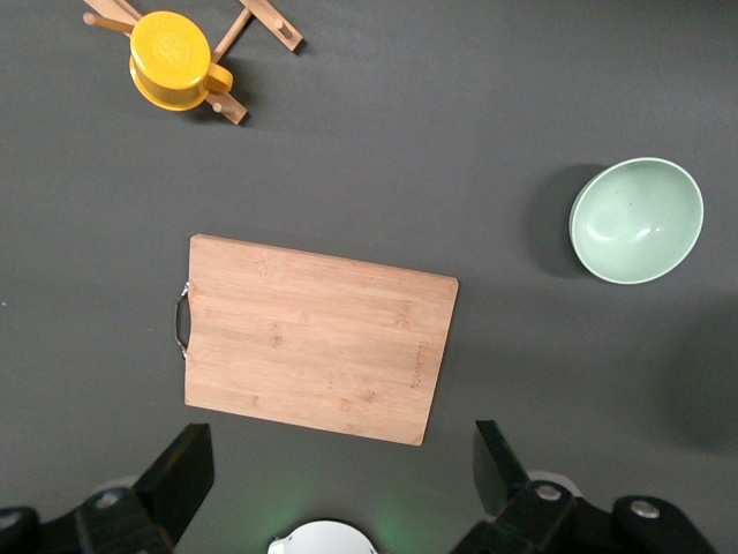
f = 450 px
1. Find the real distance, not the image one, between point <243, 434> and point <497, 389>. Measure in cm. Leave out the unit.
35.8
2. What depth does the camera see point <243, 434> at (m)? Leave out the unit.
0.632
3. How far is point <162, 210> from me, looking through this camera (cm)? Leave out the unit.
54.7
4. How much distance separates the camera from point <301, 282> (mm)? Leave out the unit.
551
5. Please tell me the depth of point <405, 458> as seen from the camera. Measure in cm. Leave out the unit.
63.0
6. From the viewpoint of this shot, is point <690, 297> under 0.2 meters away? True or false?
False
